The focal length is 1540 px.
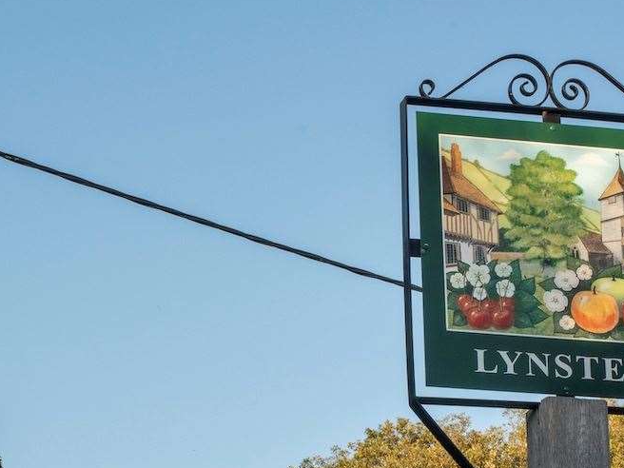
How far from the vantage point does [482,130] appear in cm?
659

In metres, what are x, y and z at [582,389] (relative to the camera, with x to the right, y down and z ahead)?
(1.11, 0.64, 6.38)

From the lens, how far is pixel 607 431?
6308 mm

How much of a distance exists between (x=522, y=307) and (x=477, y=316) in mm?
217

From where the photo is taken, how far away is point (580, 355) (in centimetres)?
644

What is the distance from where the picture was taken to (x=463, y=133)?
6.55 metres

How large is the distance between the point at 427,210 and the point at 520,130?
593 millimetres

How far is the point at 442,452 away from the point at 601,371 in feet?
91.1

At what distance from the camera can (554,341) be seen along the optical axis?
6.42 metres

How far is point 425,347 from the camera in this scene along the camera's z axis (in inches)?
244

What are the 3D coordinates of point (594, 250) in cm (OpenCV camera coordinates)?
(120, 7, 664)

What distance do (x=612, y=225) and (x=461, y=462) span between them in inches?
48.5

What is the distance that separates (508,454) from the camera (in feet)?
108

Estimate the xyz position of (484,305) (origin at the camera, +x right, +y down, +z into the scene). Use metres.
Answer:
(0.71, 0.30, 6.37)

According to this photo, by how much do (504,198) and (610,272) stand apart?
1.85ft

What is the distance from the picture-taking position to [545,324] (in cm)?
644

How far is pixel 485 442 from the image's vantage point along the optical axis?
3474cm

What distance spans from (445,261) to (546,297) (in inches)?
18.4
